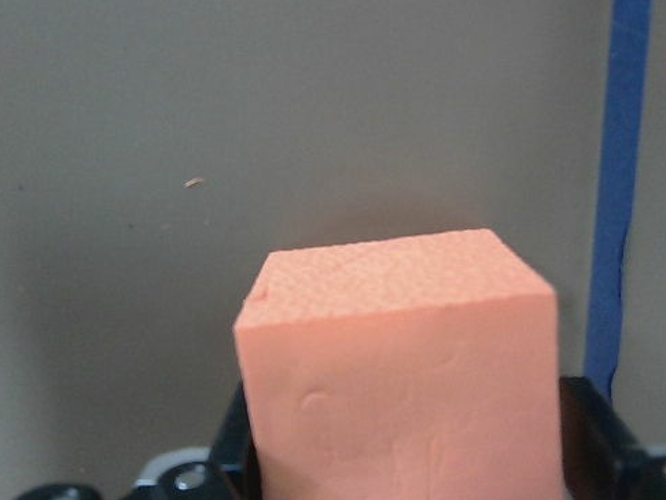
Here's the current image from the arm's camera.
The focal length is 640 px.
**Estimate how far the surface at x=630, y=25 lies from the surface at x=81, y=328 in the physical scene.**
Somewhere around 0.167 metres.

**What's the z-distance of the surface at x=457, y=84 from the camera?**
0.165 metres, roughly.

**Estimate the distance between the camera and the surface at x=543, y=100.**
Roughly 0.165 metres.

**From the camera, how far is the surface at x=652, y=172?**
The surface at x=652, y=172 sits about 0.169 metres away.

